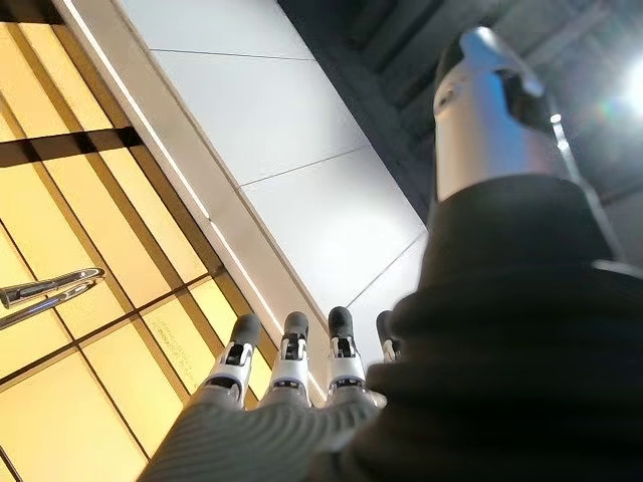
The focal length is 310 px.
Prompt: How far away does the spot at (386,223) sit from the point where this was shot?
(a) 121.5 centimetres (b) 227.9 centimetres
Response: a

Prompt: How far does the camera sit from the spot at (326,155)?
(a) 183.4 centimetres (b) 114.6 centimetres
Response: b

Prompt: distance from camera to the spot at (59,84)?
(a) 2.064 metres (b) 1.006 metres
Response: b

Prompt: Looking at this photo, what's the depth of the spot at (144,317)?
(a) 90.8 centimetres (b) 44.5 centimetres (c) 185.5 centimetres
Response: a

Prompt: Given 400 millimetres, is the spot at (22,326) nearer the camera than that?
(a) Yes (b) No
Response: b

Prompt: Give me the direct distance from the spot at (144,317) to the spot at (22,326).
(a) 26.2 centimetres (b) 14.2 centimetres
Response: a

